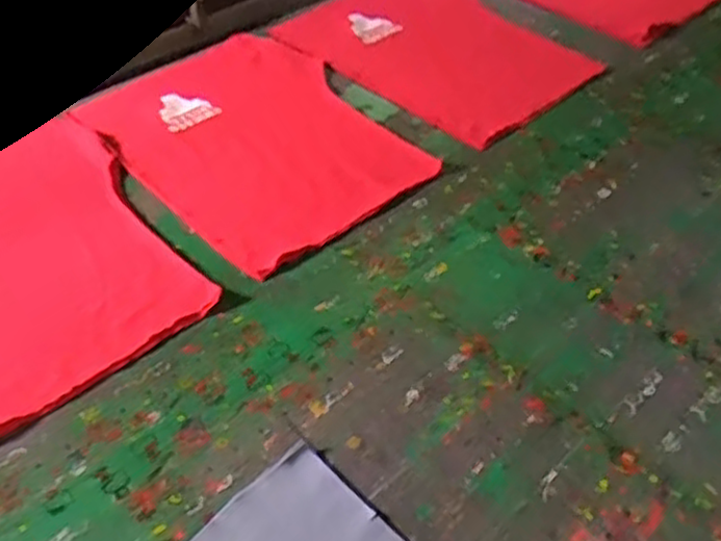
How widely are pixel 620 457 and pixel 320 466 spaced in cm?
27.3

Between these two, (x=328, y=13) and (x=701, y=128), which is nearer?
(x=701, y=128)

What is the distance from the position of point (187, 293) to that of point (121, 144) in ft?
0.977

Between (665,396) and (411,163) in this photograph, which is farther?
(411,163)

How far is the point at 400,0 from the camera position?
3.993 ft

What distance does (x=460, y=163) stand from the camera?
96.6 cm

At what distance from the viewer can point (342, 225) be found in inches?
34.25

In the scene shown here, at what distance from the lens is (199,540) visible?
2.032 ft

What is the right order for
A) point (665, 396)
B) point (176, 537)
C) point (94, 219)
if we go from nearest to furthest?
point (176, 537) → point (665, 396) → point (94, 219)

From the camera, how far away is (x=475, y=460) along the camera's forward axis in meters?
0.659

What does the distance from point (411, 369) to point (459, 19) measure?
26.54 inches

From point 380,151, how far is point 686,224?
387mm

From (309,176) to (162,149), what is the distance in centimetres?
20.5

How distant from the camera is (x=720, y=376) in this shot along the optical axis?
728 mm

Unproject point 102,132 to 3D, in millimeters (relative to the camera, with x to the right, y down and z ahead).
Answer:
(-348, -186, 1015)

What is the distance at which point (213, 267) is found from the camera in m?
0.842

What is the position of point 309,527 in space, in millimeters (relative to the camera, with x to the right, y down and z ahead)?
(-42, 214, 621)

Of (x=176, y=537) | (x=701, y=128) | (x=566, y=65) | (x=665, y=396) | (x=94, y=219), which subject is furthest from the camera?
(x=566, y=65)

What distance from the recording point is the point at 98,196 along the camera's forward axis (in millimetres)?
932

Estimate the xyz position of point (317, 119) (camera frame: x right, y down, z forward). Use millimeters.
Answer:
(-59, -208, 1031)

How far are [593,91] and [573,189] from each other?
23.0cm

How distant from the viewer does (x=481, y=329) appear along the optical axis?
0.796 m

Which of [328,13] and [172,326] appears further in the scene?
[328,13]
